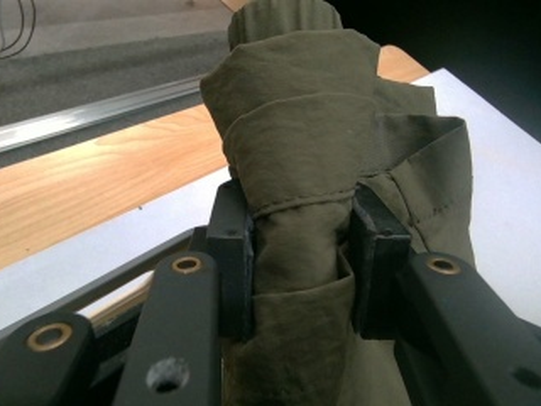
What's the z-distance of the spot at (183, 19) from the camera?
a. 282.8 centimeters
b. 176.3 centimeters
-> b
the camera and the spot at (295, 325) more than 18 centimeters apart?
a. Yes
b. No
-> b
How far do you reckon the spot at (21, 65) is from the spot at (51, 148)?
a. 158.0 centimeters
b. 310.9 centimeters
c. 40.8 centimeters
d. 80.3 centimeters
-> c
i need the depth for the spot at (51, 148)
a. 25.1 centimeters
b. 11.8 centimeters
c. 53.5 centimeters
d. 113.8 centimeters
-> d
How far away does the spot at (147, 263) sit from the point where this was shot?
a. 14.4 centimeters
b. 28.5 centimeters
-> b
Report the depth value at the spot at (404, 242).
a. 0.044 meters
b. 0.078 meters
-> b
